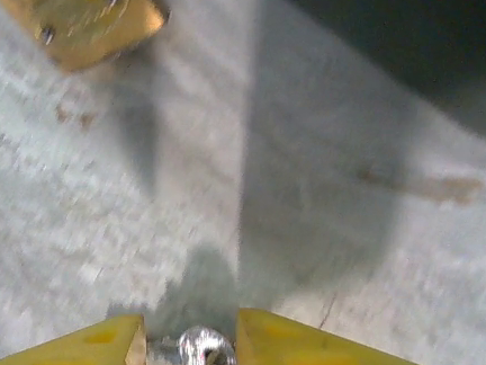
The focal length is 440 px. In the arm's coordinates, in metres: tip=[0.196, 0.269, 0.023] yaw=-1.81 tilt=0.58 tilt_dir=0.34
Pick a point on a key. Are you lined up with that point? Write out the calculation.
Key: at (206, 357)
Where the gripper would land: (205, 317)
Offset right in the picture ≈ 0.000 m
Offset up in the picture ≈ -0.009 m
Picture right, in the arm's axes = (cos(yaw), sin(yaw)) = (cos(-1.81), sin(-1.81)) = (-0.237, -0.972)
Picture up, in the arm's axes = (-sin(yaw), cos(yaw)) = (0.972, -0.237)
Move = offset right × picture right + offset up × picture up = 0.000 × (-0.237, -0.972) + (-0.009) × (0.972, -0.237) = (-0.009, 0.002) m
New position = tip + move = (0.196, 0.269) + (-0.009, 0.002) = (0.187, 0.271) m
Length of the move = √((-0.009)² + 0.002²) = 0.009 m
Lined up (within 0.02 m)? 0.009 < 0.02, so yes
